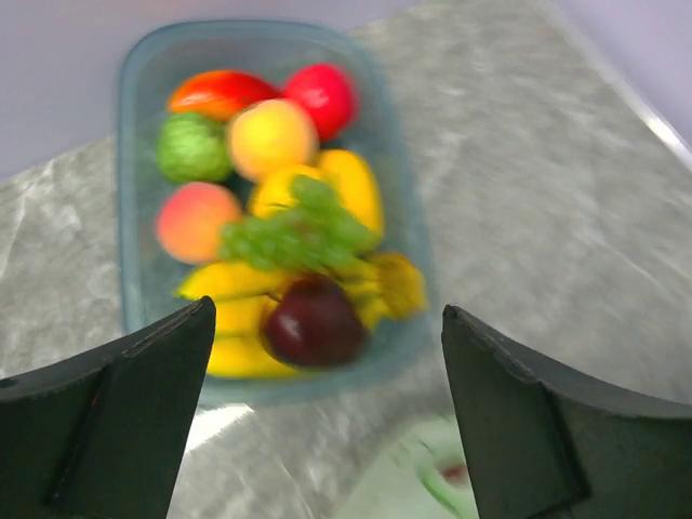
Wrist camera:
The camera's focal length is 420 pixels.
Determine whether the surface at (x=677, y=378) or the dark plum near (x=315, y=322) is closer to the camera. Answer in a sentence.

Looking at the surface at (x=677, y=378) and the dark plum near (x=315, y=322), the camera sits closer to the dark plum near (x=315, y=322).

Give me the depth of the surface at (x=134, y=258). Use cm. Answer in a sentence.

The surface at (x=134, y=258) is at a depth of 33 cm.

closest to cam between the surface at (x=656, y=212) and the peach near (x=196, y=222)? Answer in a sentence.

Between the surface at (x=656, y=212) and the peach near (x=196, y=222), the one that comes first in depth is the peach near (x=196, y=222).

